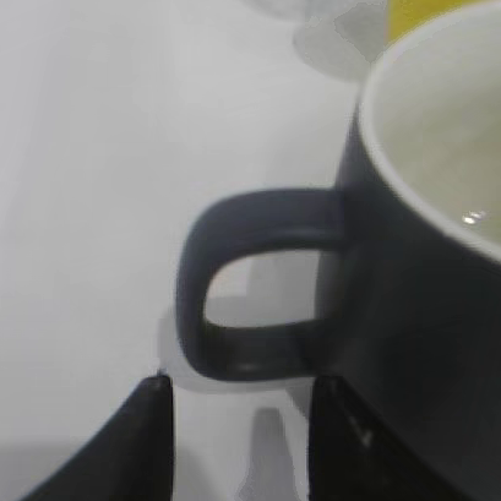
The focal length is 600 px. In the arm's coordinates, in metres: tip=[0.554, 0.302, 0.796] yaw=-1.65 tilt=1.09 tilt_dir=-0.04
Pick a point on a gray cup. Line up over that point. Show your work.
Gray cup: pixel (472, 293)
Where the gripper would land: (246, 490)
Error right in the picture ≈ 0.035 m
Error up in the picture ≈ 0.000 m
Picture right, in the arm's axes = (cos(yaw), sin(yaw)) = (cos(-1.65), sin(-1.65)) = (-0.079, -0.997)
Picture up, in the arm's axes = (-sin(yaw), cos(yaw)) = (0.997, -0.079)
Move = error right × picture right + error up × picture up = 0.035 × (-0.079, -0.997) + 0.000 × (0.997, -0.079) = (-0.003, -0.035) m
Goal = tip + move = (0.554, 0.302) + (-0.003, -0.035) = (0.551, 0.267) m
Length of the move = √((-0.003)² + (-0.035)²) = 0.035 m
Lined up to begin with (within 0.02 m)? 0.035 ≥ 0.02, so no
